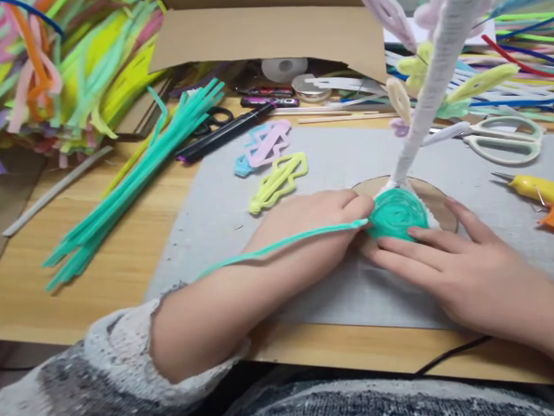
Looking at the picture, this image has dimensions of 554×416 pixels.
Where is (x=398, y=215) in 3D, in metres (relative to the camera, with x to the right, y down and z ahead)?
(0.119, 0.011, 0.275)

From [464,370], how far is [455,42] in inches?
12.05

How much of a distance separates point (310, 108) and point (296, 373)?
1.356 feet

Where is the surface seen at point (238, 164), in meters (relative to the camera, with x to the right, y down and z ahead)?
(-0.041, -0.068, 0.369)

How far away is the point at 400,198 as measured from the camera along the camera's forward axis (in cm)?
28.4

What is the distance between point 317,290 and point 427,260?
0.12m

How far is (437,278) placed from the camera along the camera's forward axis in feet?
0.65

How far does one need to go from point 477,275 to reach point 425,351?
0.11 meters

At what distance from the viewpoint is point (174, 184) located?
15.39 inches

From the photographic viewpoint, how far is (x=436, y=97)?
0.525ft

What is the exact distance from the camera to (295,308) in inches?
11.17

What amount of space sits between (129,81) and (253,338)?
434 mm

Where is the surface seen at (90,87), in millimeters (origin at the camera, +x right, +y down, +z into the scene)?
(-206, -185, 404)

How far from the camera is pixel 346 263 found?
0.924ft

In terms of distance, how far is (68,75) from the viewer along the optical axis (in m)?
0.40

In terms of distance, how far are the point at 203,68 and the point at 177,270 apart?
0.37 m

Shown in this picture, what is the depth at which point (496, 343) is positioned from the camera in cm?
21.2

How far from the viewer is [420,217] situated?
10.52 inches
